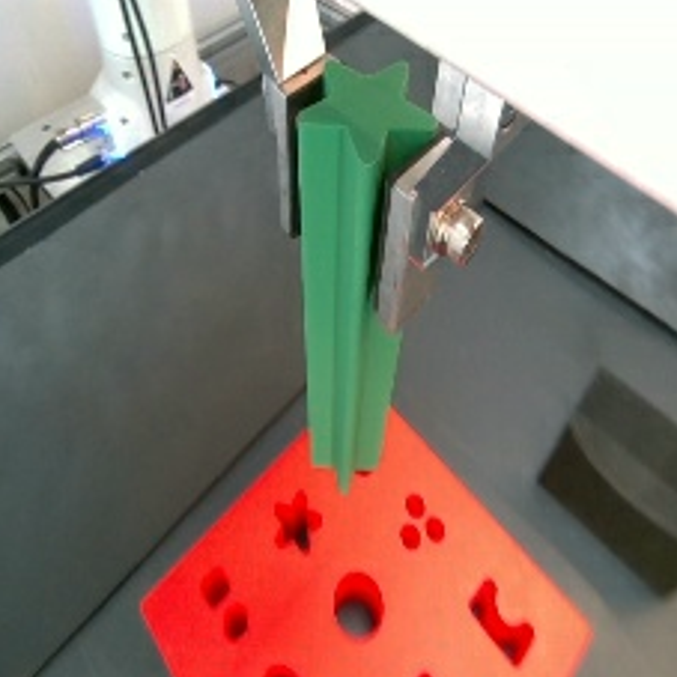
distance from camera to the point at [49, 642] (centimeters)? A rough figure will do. It's 35cm away.
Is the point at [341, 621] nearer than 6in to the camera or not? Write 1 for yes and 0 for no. 0
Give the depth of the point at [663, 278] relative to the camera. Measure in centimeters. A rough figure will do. That's 52cm.
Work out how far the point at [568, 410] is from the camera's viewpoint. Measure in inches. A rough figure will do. Depth: 19in.
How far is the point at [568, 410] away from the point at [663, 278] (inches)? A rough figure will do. ~7in
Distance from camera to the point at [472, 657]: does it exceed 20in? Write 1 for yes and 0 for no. 0
